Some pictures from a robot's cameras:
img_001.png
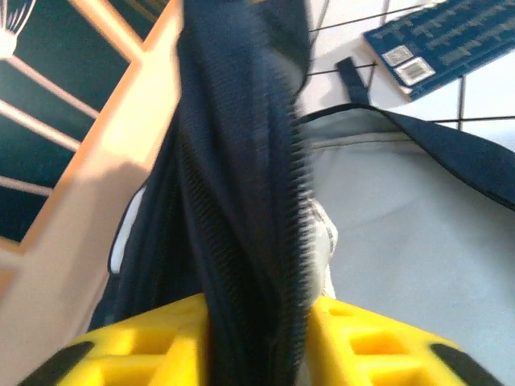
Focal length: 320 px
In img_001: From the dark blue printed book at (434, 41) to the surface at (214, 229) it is 16.3 inches.
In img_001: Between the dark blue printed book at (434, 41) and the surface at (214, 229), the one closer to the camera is the surface at (214, 229).
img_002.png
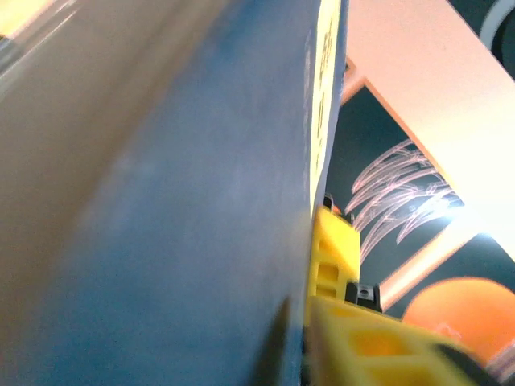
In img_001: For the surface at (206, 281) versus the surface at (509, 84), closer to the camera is the surface at (206, 281).
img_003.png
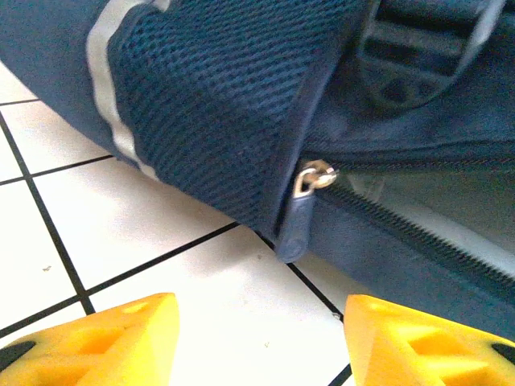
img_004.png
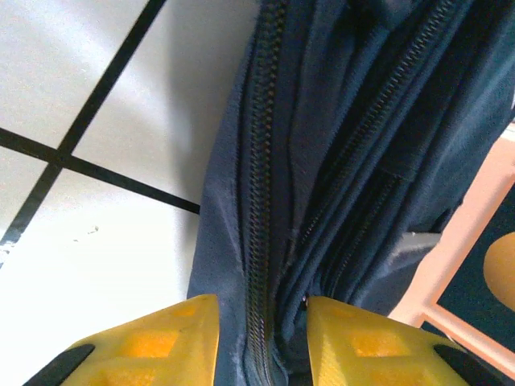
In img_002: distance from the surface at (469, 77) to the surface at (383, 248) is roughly 16.0 inches
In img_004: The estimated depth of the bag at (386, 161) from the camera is 4.5 inches.
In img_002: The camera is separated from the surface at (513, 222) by 26.2 inches.
